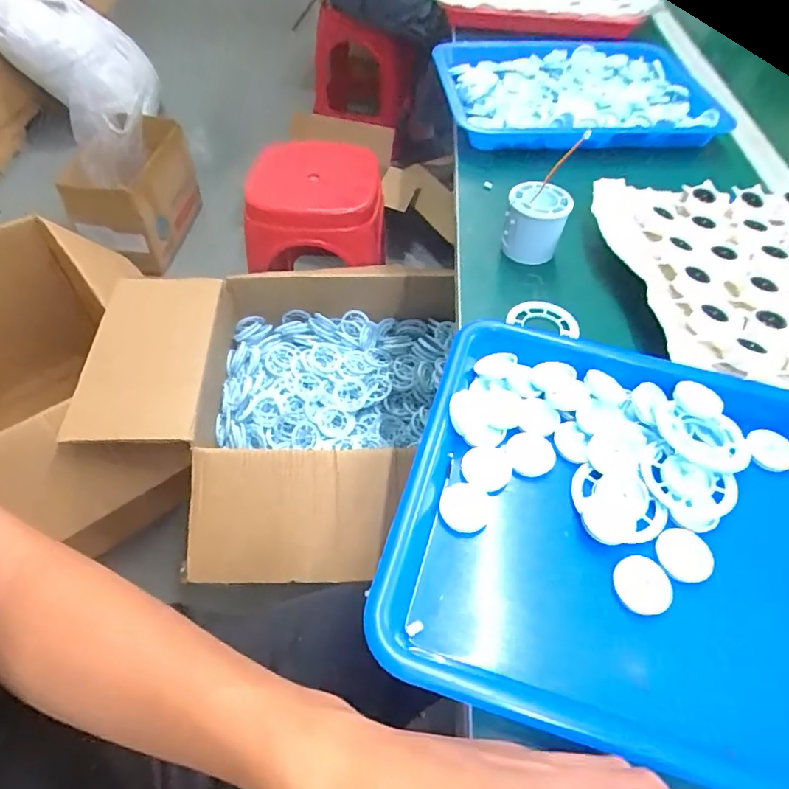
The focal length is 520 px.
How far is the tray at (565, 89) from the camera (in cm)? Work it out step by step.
Opposite edges: (446, 102), (718, 104)
True size ≈ 36.0 cm
Apparent size = √((718 − 446)² + (104 − 102)²) = 272 px
Distance = focal length × true size ÷ apparent size = 520 × 36.0 ÷ 272 = 68.8 cm
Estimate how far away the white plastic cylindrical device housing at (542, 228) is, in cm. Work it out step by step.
Opposite edges: (537, 181), (537, 266)
True size ≈ 7.7 cm
Apparent size = 266 − 181 = 85 px
Distance = focal length × true size ÷ apparent size = 520 × 7.7 ÷ 85 = 47.1 cm
